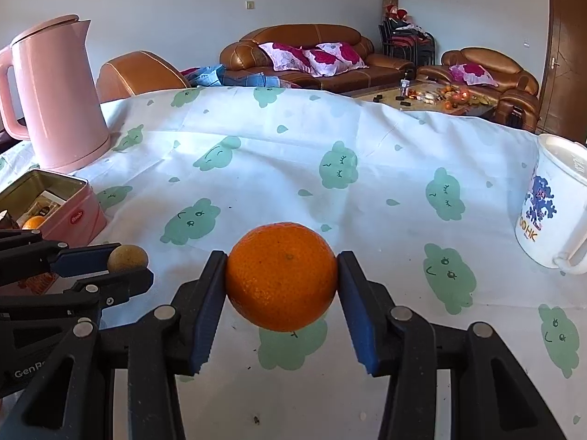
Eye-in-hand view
From the image, the width of the orange seen at (x=280, y=270) is estimated at 43 millimetres.
In camera coordinates, the pink kettle has a depth of 322 millimetres.
